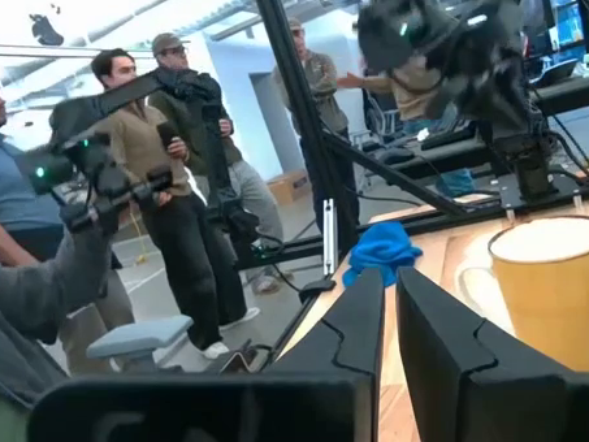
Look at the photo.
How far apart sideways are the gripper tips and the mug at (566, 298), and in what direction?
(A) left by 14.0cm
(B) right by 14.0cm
B

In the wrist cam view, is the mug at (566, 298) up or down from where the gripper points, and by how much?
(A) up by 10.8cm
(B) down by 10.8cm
B

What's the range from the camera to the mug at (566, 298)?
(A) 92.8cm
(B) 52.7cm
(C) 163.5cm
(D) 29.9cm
D

